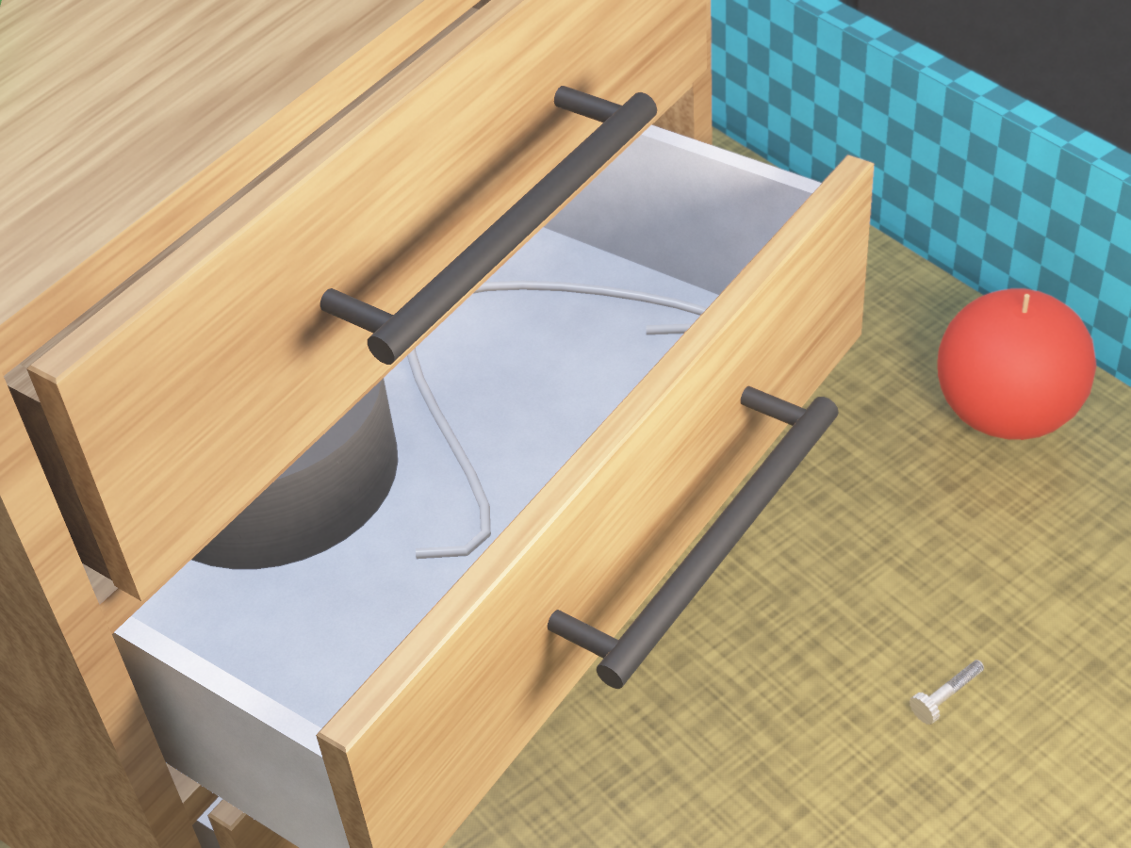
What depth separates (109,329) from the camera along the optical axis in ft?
1.534

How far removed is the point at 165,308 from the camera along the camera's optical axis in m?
0.479

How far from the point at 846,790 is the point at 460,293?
320 millimetres

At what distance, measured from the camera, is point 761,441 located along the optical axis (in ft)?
2.273

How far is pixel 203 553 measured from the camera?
0.672 meters

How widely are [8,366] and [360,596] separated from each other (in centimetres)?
23.3

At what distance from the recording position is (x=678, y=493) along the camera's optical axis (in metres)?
0.639

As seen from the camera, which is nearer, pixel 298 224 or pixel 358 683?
pixel 298 224

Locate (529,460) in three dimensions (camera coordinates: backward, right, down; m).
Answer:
(-0.706, -0.015, 0.015)

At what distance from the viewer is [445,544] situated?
0.677 metres

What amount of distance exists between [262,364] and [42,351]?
12.1 centimetres

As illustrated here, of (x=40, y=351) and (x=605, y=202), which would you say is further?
(x=605, y=202)

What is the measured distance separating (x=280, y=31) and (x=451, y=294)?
10.0 centimetres

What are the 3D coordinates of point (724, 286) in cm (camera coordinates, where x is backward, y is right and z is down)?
(-76.6, 7.2, -6.2)

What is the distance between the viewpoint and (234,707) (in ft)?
1.761

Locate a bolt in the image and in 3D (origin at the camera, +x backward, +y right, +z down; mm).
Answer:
(932,702), at (-747, 162, 123)

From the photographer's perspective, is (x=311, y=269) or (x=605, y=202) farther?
(x=605, y=202)

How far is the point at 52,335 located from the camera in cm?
46.3
